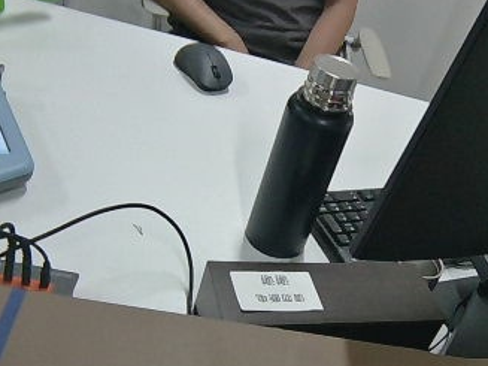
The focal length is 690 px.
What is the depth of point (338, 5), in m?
1.539
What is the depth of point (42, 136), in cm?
80.0
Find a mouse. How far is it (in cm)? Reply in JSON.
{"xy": [202, 61], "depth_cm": 100.9}
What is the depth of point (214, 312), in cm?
60.2
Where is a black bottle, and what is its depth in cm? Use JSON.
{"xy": [318, 117], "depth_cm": 66.4}
